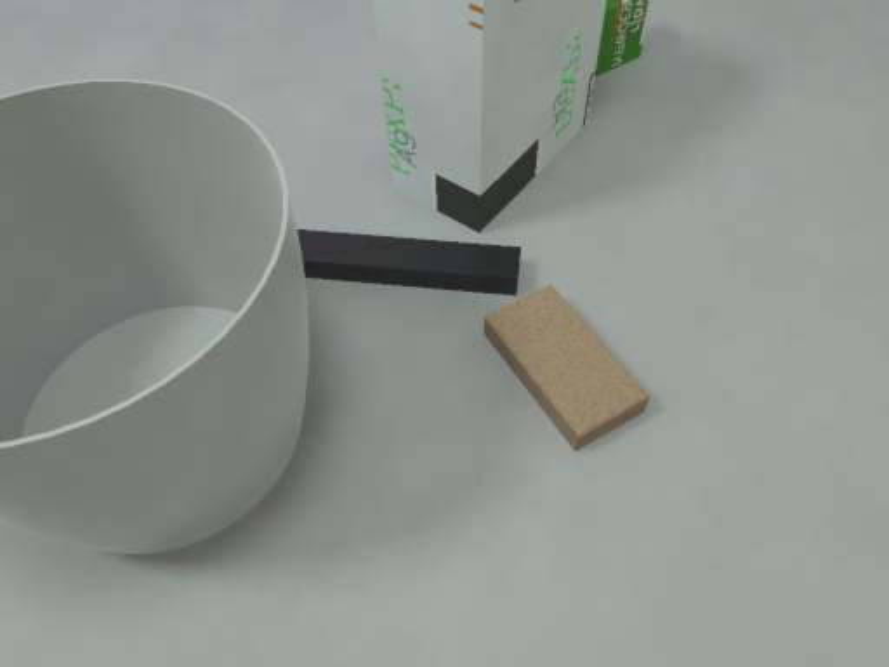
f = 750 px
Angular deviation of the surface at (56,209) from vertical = 7°
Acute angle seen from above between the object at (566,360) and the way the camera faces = 28°
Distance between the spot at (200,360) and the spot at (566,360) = 14 cm
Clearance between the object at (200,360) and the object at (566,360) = 7 cm
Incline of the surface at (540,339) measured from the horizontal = 0°
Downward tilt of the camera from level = 54°
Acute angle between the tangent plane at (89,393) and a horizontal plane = 0°
